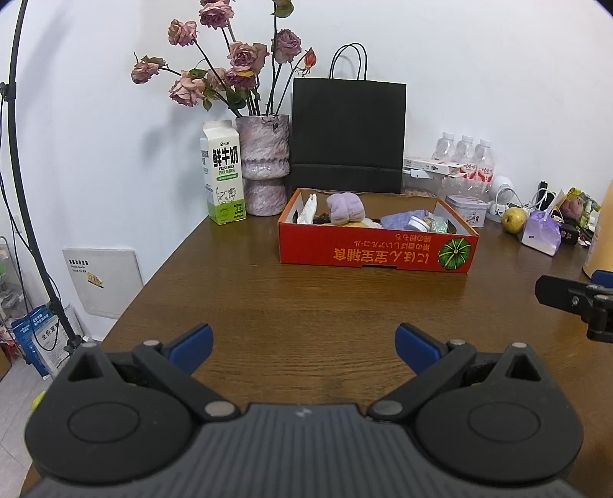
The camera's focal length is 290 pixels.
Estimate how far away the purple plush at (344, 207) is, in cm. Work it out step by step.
True size ≈ 5.3 cm
Opposite edges: (330, 210), (362, 204)
Apparent size = √((362 - 330)² + (210 - 204)²) = 33 px
Depth = focal length · true size / apparent size = 290 · 5.3 / 33 = 46.6 cm
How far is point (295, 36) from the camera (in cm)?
43.6
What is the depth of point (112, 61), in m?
0.575
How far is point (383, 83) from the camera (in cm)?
52.3
